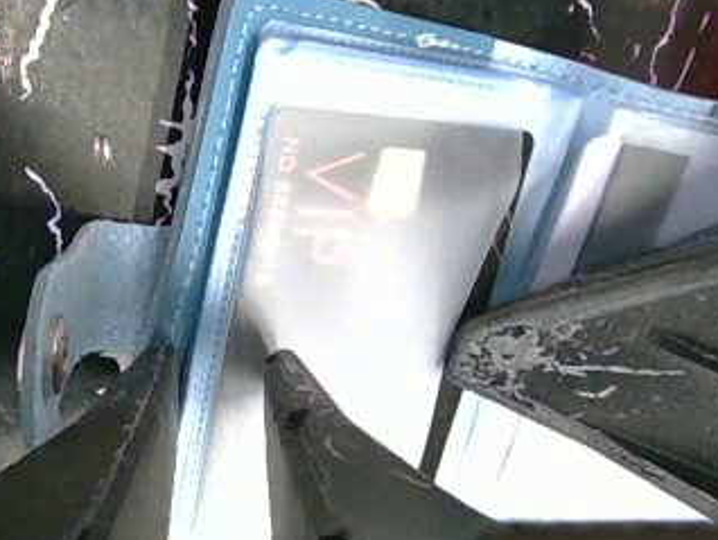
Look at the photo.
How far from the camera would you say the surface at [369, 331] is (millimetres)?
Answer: 167 millimetres
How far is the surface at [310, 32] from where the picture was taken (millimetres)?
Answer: 138 millimetres
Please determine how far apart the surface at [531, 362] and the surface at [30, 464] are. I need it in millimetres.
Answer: 101 millimetres
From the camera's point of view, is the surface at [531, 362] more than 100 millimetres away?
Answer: Yes
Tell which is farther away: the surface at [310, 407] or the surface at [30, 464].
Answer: The surface at [310, 407]
